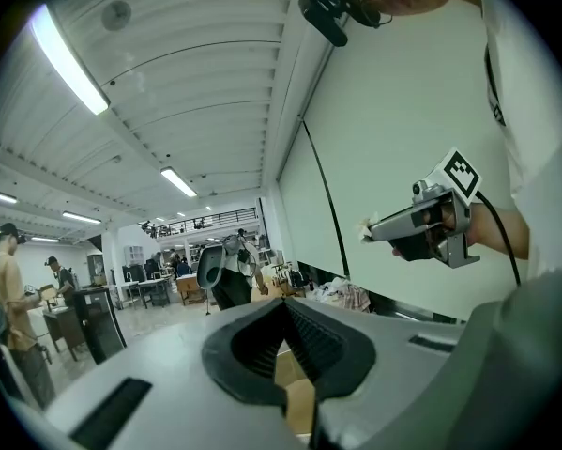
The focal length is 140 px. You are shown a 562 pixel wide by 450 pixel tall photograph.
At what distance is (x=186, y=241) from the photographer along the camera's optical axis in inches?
175.02

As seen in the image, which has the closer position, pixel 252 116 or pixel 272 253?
pixel 252 116

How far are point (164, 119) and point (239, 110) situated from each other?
0.964 m

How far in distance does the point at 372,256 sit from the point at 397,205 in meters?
0.451

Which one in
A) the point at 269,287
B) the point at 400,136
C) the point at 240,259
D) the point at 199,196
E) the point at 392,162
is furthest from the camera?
the point at 199,196

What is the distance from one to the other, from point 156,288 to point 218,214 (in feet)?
10.441

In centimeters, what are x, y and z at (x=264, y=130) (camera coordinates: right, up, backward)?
(-26.1, 148.9, -198.5)

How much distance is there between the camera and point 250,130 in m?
1.911

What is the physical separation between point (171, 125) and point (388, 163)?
2353 mm

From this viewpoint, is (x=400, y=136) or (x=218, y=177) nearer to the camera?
(x=400, y=136)

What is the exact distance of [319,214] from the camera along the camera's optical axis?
66.15 inches

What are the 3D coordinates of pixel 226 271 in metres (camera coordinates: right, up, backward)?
(-0.546, -0.461, -1.328)

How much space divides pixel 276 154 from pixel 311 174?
3.206ft

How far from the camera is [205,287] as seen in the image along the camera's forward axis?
118.1cm

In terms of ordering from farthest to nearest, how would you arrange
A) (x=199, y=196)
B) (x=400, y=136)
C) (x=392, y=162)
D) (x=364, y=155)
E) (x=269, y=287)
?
(x=199, y=196), (x=269, y=287), (x=364, y=155), (x=392, y=162), (x=400, y=136)

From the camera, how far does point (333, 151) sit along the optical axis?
3.882 ft

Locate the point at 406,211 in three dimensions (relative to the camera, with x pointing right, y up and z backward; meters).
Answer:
(0.165, 0.018, -0.151)

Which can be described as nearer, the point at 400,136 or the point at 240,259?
the point at 400,136

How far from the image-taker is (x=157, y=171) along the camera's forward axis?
1.854 m

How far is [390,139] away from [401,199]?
35.8 centimetres

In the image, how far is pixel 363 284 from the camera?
1.102 metres

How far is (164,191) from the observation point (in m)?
2.804

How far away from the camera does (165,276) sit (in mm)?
3786
